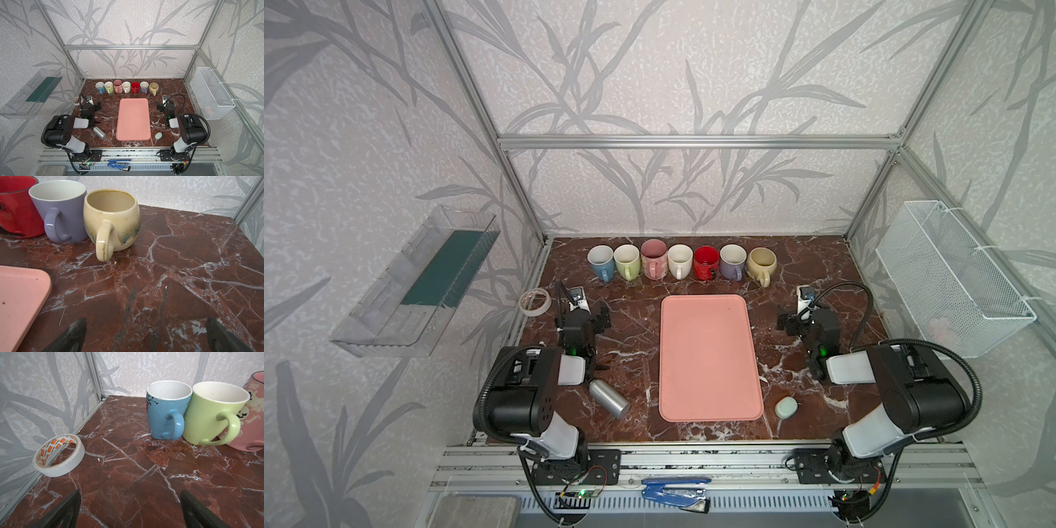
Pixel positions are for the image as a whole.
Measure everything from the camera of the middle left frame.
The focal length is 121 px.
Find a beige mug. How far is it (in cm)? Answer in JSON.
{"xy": [111, 220], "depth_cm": 18.2}
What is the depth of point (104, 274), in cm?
21.1
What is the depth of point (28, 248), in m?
0.229
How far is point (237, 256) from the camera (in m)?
0.283
